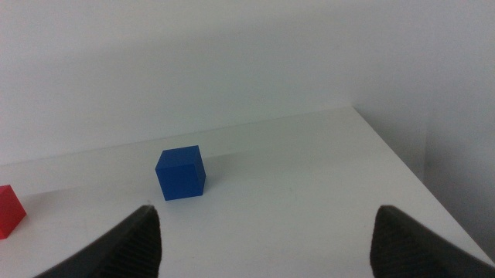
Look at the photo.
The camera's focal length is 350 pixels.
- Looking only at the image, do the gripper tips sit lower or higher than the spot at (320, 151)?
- In the image, the gripper tips appear lower than the spot at (320, 151).
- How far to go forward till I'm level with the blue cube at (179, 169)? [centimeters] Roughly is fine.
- 30 centimeters in the pointing direction.
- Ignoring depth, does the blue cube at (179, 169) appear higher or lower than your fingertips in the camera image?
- In the camera image, the blue cube at (179, 169) appears higher than the fingertips.
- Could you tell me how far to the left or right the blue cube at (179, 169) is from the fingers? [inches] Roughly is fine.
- Close to 4 inches left.
